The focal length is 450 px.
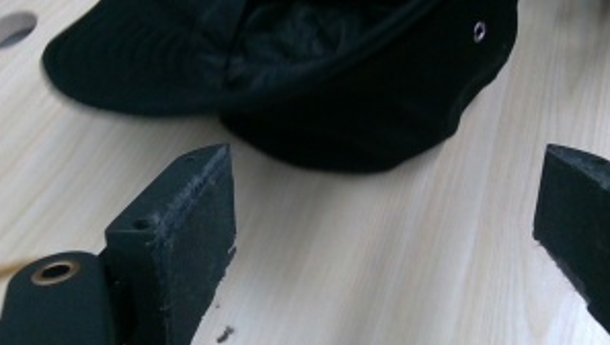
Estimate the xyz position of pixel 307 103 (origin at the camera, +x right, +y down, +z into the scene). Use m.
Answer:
(0.001, -0.033, 0.211)

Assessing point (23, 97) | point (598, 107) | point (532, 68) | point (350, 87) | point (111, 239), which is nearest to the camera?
point (111, 239)

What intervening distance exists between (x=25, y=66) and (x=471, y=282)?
365mm

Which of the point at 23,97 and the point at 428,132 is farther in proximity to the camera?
the point at 23,97

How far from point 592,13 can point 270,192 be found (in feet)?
0.863

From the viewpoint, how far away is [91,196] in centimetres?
28.8

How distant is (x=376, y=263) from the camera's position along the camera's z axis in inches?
9.20

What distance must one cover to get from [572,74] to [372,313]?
0.200m

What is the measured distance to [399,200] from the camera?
25.0 cm

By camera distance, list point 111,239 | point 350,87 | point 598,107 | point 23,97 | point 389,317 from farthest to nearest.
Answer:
point 23,97
point 598,107
point 389,317
point 350,87
point 111,239

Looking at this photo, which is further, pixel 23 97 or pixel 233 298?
pixel 23 97

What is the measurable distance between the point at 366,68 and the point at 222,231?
110 mm

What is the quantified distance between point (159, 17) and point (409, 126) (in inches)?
7.92

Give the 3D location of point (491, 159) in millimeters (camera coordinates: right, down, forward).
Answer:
(110, -8, 252)

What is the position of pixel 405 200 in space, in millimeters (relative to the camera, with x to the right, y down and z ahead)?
(57, 16, 249)

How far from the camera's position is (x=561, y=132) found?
0.253 m

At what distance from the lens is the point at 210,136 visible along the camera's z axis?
0.297 meters

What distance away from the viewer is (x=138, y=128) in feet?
1.023

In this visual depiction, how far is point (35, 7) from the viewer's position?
41.3 cm

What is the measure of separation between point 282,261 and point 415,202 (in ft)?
0.263

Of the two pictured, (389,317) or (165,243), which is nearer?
(165,243)

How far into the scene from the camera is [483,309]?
21.2 cm

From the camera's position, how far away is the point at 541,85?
0.273 m
